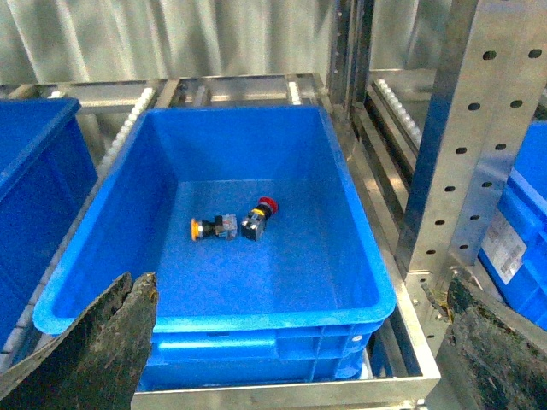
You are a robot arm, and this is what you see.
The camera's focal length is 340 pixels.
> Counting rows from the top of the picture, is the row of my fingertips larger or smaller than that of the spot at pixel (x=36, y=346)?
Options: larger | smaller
smaller
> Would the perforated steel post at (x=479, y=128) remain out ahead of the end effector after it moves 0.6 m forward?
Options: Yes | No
No
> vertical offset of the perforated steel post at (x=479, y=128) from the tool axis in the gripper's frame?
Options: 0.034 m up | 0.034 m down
0.034 m down
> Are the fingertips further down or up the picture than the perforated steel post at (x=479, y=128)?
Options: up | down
down
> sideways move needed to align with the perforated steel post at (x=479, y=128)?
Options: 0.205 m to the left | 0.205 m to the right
0.205 m to the right
